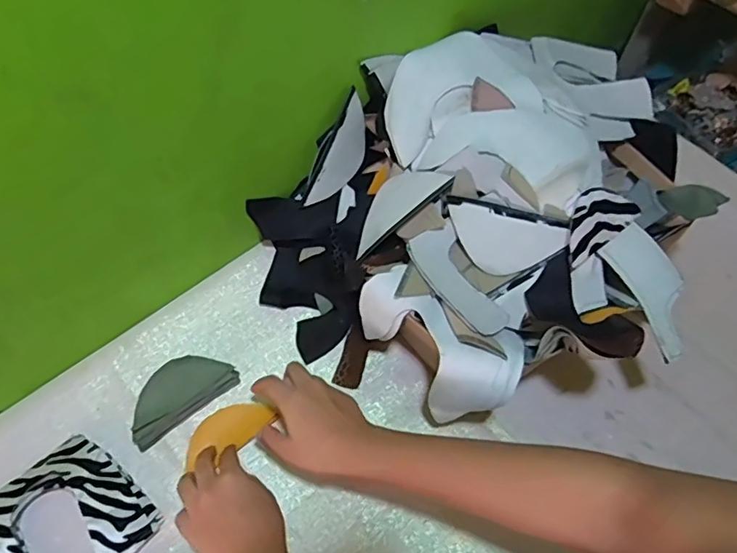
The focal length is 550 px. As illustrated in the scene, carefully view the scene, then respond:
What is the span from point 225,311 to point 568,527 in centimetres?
42.4

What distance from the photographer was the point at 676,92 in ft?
3.11

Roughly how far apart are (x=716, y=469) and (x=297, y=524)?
1.434 feet

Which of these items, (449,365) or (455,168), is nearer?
(449,365)

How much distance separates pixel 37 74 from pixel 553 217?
1.458 ft

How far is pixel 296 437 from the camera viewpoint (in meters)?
0.48

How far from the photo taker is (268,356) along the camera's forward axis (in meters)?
0.61

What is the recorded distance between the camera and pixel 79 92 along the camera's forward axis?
402 millimetres

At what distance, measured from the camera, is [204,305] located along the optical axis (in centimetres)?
65.2

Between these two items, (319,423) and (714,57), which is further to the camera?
(714,57)

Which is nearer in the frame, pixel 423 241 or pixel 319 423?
pixel 319 423

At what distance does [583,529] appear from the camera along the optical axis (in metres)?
0.38

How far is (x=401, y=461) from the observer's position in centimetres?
44.7

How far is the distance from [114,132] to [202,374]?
266 mm

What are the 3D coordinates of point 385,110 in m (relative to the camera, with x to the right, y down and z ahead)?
(0.020, -0.189, 0.626)

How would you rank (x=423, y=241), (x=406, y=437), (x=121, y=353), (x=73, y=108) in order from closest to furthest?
1. (x=73, y=108)
2. (x=406, y=437)
3. (x=423, y=241)
4. (x=121, y=353)

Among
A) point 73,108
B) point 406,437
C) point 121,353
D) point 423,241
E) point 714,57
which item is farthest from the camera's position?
point 714,57

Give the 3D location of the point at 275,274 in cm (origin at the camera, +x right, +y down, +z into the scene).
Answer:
(-10.9, -0.2, 64.2)

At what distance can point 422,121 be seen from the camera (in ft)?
2.03

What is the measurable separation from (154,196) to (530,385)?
1.436ft

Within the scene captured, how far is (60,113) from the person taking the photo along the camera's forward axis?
403 mm

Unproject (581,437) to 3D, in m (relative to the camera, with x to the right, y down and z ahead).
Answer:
(0.227, 0.171, 0.585)

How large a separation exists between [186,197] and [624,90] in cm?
50.3
